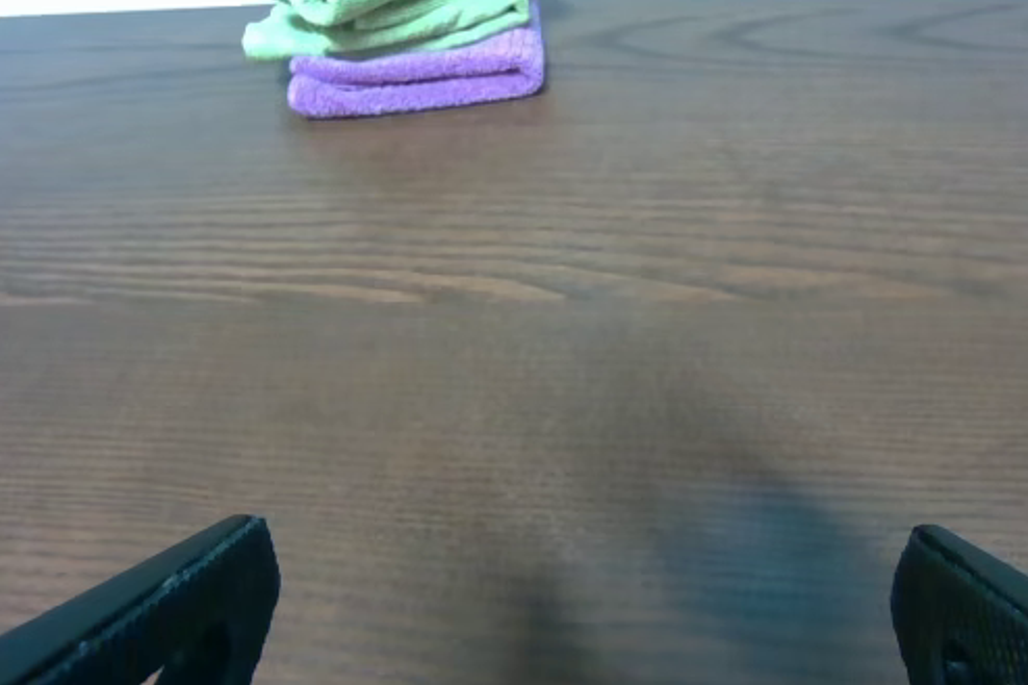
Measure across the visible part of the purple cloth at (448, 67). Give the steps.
Real span: about 15.4 cm
Edge pixels: (290, 105), (541, 45)
Apparent span = sqrt((541 - 290)^2 + (105 - 45)^2) = 258 px
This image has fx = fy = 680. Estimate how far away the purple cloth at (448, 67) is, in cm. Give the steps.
Distance from the camera = focal length * real span / apparent span = 680 * 15.4 / 258 = 40.6 cm
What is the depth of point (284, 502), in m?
0.23
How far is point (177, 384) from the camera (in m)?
0.27
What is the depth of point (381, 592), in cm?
20.3
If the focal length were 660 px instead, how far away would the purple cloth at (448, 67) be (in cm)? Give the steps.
Distance from the camera = focal length * real span / apparent span = 660 * 15.4 / 258 = 39.4 cm
